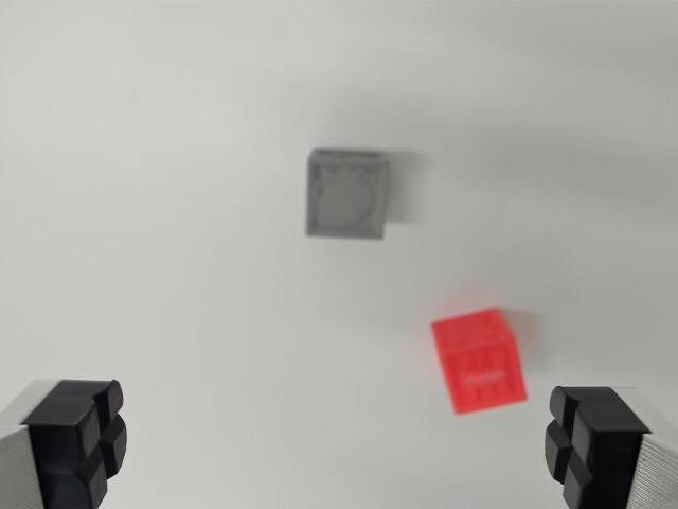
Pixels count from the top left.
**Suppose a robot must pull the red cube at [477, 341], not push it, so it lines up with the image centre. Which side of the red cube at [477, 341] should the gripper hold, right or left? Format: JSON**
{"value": "left"}

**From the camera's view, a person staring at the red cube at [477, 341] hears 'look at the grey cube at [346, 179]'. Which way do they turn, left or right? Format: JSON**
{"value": "left"}

